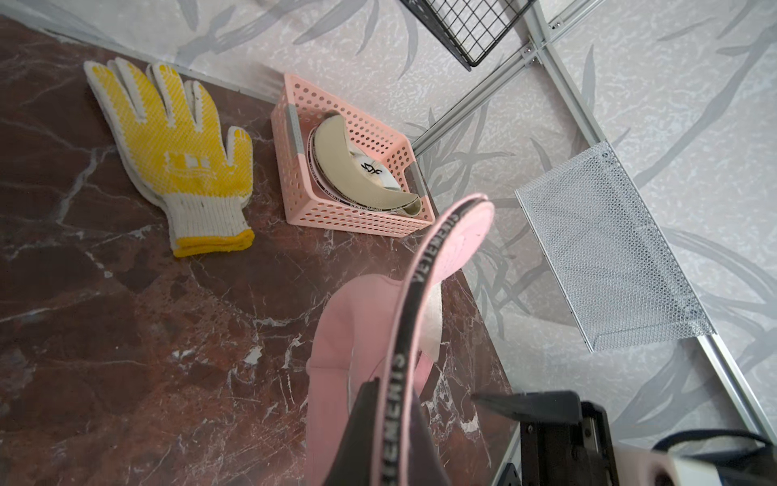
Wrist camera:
Question: Would cropping away the left half of this picture keep the glove in view?
Answer: no

Question: Sweeping sideways from the photo's centre, which direction gets you to the glove before you hit the edge, left or right?
Answer: left

